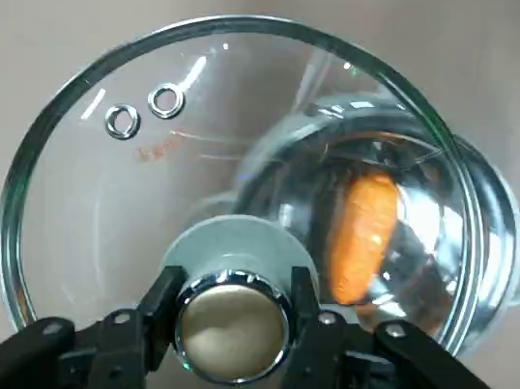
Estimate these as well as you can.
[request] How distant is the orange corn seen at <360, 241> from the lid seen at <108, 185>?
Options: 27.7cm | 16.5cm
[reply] 16.5cm
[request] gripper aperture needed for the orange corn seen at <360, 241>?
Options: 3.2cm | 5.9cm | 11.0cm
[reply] 3.2cm
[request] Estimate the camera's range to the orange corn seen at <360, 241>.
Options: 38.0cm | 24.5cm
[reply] 24.5cm
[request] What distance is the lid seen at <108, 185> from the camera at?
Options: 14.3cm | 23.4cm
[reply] 23.4cm
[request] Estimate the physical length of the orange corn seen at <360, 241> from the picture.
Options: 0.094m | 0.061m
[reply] 0.094m
